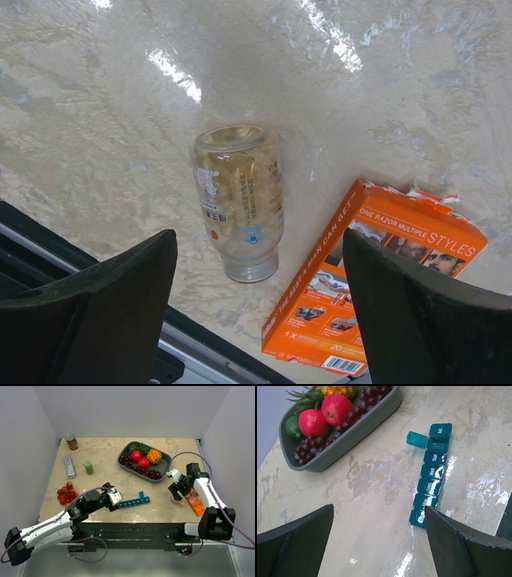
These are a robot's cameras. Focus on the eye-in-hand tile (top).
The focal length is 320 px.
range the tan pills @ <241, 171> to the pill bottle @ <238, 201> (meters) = 0.017
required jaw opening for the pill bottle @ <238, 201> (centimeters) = 4.9
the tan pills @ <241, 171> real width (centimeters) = 4.8
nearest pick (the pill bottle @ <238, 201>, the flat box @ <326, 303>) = pill bottle
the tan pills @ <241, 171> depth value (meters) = 0.164
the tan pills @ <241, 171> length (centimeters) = 10.2
